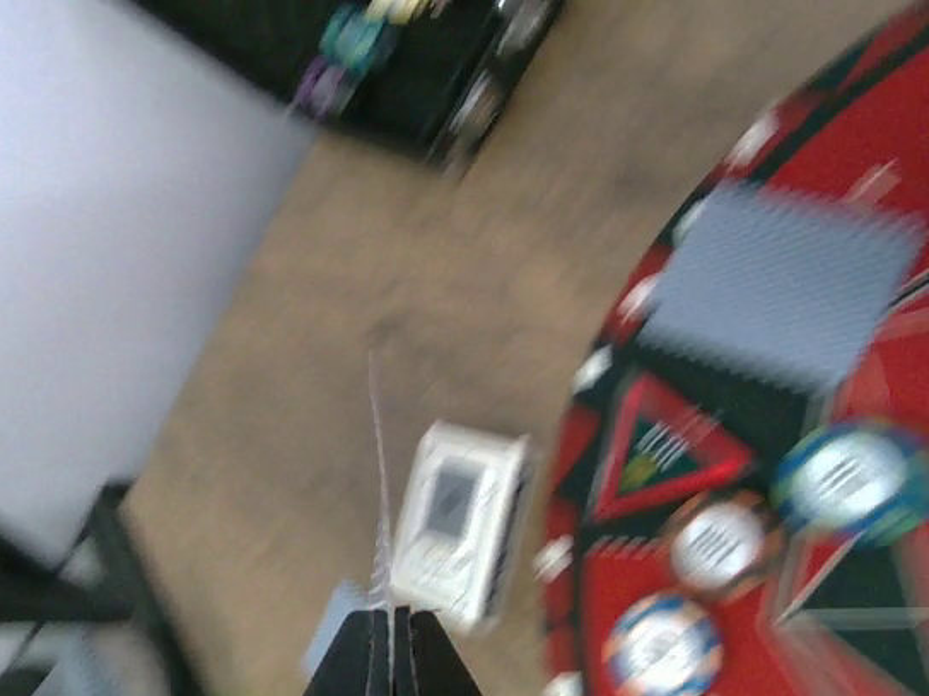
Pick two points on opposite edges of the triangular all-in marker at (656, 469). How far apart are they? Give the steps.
Physical size: about 5.6 cm
Edge pixels: (624, 515), (699, 410)
Apparent size = sqrt((699 - 624)^2 + (515 - 410)^2) = 129 px
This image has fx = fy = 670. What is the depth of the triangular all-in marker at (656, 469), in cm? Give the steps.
Depth = focal length * physical size / apparent size = 670 * 5.6 / 129 = 29.1 cm
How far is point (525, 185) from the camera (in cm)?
39.7
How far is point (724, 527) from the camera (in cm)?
25.3
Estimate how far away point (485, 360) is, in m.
0.380
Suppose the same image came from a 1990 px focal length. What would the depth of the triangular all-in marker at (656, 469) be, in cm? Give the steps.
Depth = focal length * physical size / apparent size = 1990 * 5.6 / 129 = 86.4 cm
